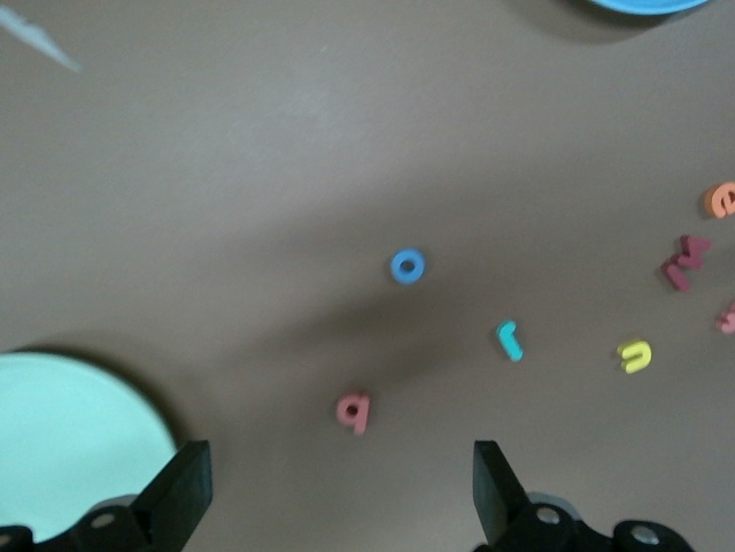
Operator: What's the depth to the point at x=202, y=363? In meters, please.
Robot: roughly 0.347 m
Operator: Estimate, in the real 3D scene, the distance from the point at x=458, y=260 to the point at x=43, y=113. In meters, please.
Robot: roughly 0.308 m
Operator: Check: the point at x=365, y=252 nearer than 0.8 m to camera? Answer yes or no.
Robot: yes
